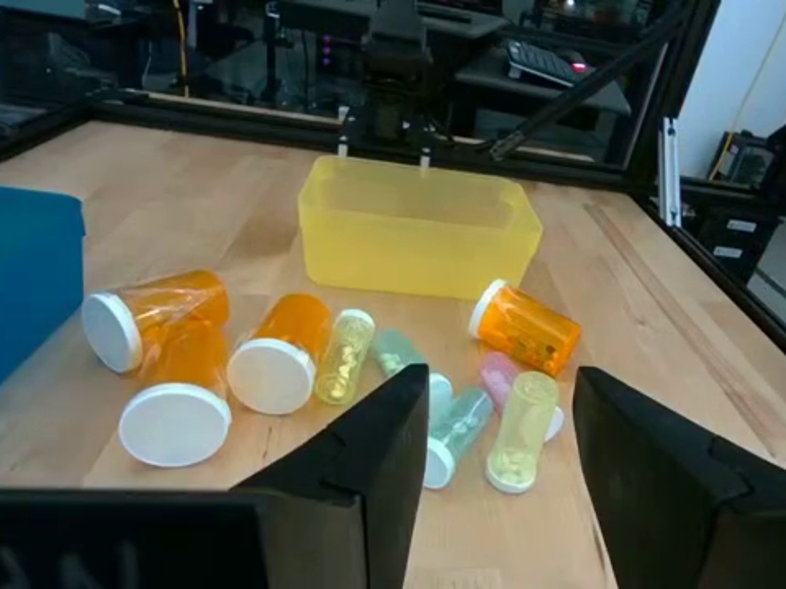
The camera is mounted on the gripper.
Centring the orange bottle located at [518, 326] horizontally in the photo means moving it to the left.
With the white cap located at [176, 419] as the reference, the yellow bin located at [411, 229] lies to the right in the picture.
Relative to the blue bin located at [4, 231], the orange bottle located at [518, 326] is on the right in the image.
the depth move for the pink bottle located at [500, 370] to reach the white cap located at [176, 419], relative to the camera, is closer
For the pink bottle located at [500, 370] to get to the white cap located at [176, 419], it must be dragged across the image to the left.
